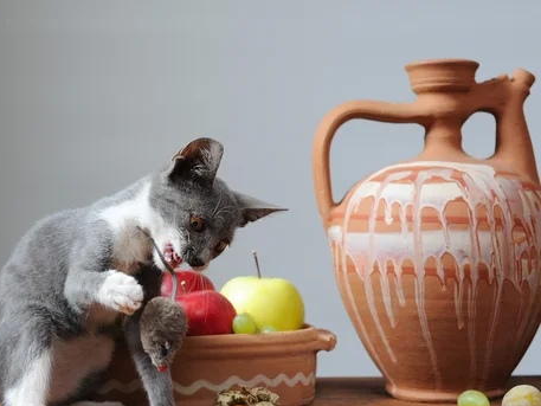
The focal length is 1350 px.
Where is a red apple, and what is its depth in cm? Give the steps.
Pixel: (207, 313)
Opposite edges: (176, 298), (232, 324)
Apparent span = √((232 − 176)² + (324 − 298)²) = 62 px
Real span ≈ 5.2 cm
Depth = focal length × real span / apparent span = 1350 × 5.2 / 62 = 113.2 cm
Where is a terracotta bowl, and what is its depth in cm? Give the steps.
Pixel: (226, 368)
Opposite edges: (98, 392), (335, 345)
Apparent span = √((335 − 98)² + (392 − 345)²) = 242 px
Real span ≈ 20.3 cm
Depth = focal length × real span / apparent span = 1350 × 20.3 / 242 = 113.2 cm
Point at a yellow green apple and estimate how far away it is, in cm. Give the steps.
Pixel: (266, 301)
Opposite edges: (225, 283), (303, 316)
Apparent span = √((303 − 225)² + (316 − 283)²) = 85 px
Real span ≈ 7.5 cm
Depth = focal length × real span / apparent span = 1350 × 7.5 / 85 = 119.1 cm
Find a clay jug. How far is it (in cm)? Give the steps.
Pixel: (440, 237)
Opposite edges: (438, 400), (443, 62)
Apparent span = √((443 − 438)² + (400 − 62)²) = 338 px
Real span ≈ 29.0 cm
Depth = focal length × real span / apparent span = 1350 × 29.0 / 338 = 115.8 cm
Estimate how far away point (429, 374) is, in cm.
117.7
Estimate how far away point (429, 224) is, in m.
1.145
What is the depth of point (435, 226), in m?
1.144
